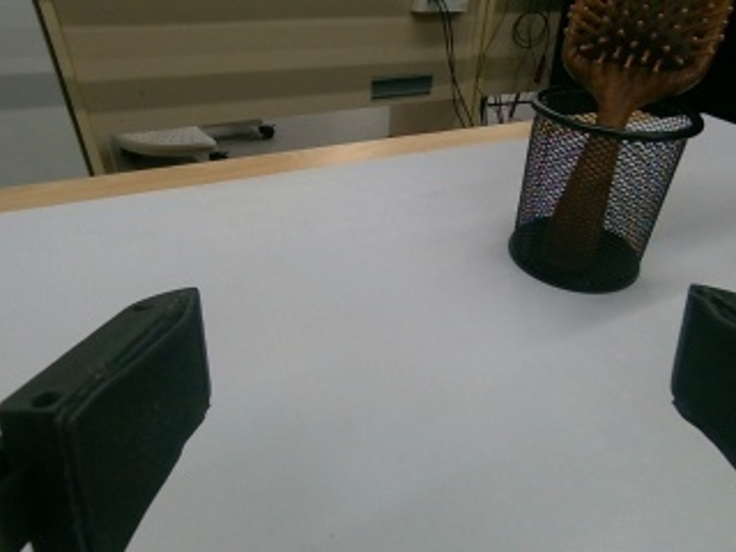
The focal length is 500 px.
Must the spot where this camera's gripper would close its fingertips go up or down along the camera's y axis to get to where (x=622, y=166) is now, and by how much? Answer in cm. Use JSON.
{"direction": "up", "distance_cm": 6.2}

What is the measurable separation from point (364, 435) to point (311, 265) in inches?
5.02

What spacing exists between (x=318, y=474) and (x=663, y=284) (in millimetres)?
237

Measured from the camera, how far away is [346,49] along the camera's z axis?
141.3 centimetres

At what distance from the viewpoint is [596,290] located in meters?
0.29

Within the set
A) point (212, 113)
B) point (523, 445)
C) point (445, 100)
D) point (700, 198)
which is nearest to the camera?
point (523, 445)

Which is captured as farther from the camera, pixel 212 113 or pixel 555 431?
pixel 212 113

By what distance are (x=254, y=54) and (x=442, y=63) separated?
582mm

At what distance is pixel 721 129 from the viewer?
552 mm

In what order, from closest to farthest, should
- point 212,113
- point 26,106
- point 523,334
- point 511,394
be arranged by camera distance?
point 511,394
point 523,334
point 26,106
point 212,113

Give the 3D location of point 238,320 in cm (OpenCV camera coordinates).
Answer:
(-6.7, 2.3, 25.9)

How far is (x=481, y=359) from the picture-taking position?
24.0 centimetres

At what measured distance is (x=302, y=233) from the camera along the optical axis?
0.33 metres

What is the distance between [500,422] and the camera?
0.21 metres

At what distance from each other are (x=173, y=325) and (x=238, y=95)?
1.42 meters

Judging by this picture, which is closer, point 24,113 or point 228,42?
point 24,113

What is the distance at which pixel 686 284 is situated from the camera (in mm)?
297

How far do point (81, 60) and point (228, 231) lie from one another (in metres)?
1.12

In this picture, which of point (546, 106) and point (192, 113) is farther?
point (192, 113)

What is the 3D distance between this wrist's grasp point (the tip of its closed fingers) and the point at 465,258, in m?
0.21

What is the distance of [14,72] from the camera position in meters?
1.10

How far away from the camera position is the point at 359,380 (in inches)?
8.93

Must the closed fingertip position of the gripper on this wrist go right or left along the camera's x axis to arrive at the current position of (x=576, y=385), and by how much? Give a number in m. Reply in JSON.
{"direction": "right", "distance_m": 0.082}

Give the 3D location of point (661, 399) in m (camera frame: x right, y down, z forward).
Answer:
(0.133, 0.056, 0.220)

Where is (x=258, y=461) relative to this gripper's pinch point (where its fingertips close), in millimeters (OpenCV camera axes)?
(-56, 64, 80)

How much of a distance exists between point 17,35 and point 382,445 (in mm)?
1284

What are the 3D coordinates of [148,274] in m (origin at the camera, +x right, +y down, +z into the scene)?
(-0.126, -0.001, 0.289)
